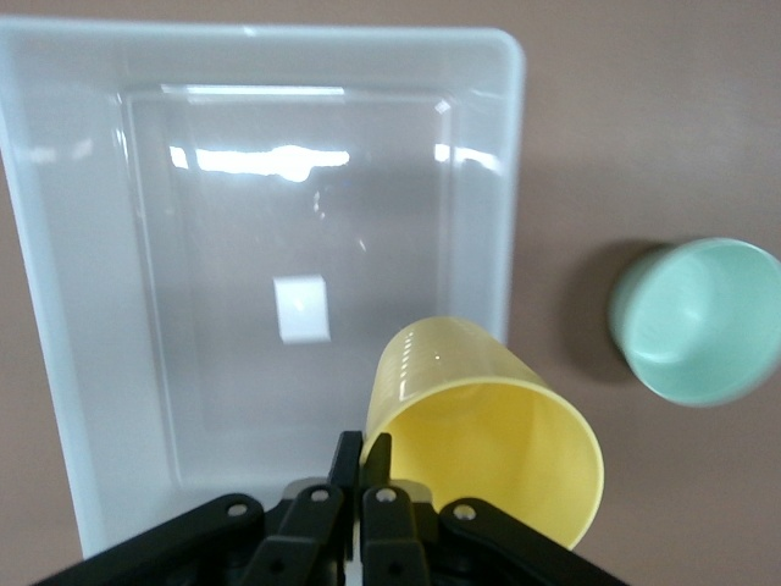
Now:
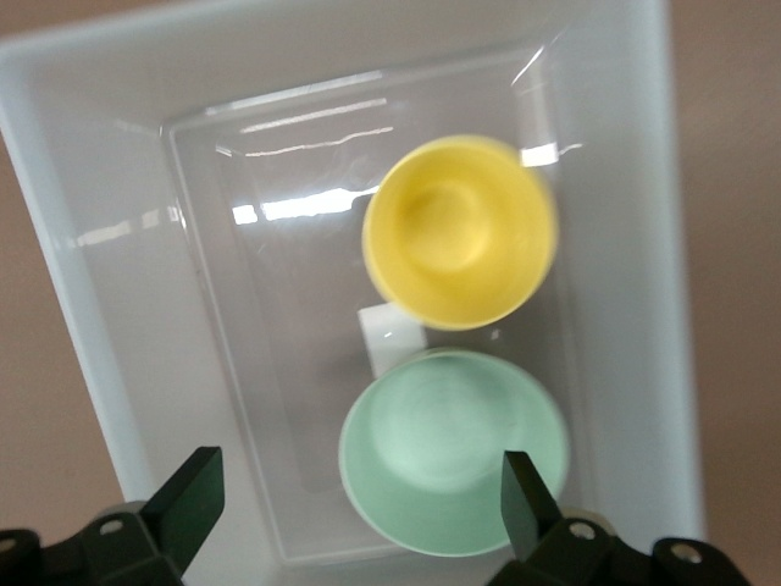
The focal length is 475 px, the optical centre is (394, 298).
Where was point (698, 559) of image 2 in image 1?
on the gripper
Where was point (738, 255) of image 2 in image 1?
[574, 286]
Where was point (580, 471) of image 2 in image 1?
hidden
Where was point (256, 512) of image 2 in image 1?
[161, 439]
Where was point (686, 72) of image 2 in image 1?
[557, 141]
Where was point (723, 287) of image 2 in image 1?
[559, 308]
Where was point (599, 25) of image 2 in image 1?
[487, 101]
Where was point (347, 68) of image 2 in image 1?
[294, 81]
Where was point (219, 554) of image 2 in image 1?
[125, 467]
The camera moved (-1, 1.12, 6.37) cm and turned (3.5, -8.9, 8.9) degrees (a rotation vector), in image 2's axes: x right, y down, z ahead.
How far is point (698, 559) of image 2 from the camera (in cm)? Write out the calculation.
Match in image 1: it moves with the camera, so can't triangulate
Estimated depth ~ 9.3 cm
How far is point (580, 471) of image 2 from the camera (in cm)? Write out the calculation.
Match in image 1: hidden, so can't triangulate
Estimated depth ~ 30.0 cm
